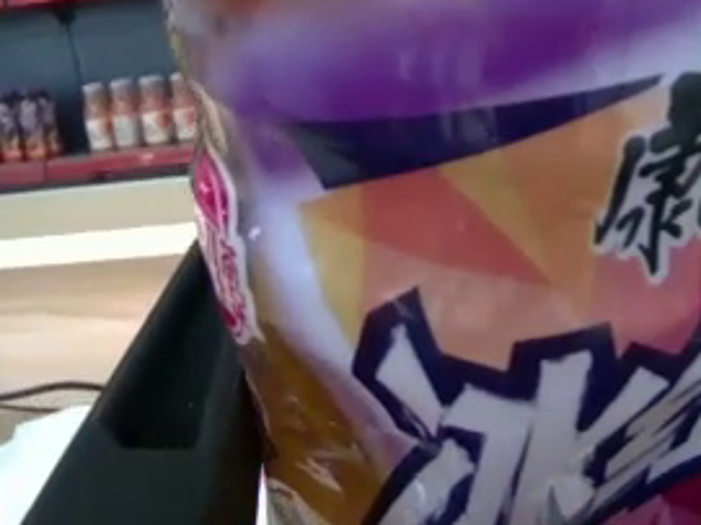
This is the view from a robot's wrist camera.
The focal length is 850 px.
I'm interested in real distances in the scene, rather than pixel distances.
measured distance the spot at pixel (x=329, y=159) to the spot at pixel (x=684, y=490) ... 4.7 cm
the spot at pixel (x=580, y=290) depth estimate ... 6.5 cm
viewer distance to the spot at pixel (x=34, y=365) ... 67.8 cm
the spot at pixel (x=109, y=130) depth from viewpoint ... 200.7 cm
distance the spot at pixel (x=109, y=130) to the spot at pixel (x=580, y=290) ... 205.0 cm
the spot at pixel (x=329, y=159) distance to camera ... 6.3 cm
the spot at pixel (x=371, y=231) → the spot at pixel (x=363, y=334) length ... 1.0 cm
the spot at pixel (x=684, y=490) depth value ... 8.0 cm
